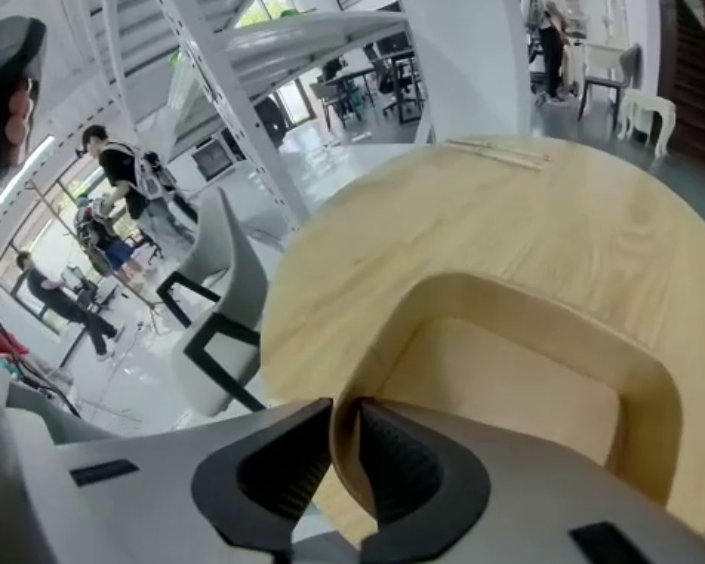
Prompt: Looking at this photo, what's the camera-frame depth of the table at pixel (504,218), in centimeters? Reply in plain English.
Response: Depth: 21.7 cm.

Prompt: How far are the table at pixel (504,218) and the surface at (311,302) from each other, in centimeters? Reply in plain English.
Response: I'd say 23.5 cm.

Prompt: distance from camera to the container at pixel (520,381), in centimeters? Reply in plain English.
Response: 12.5 cm.

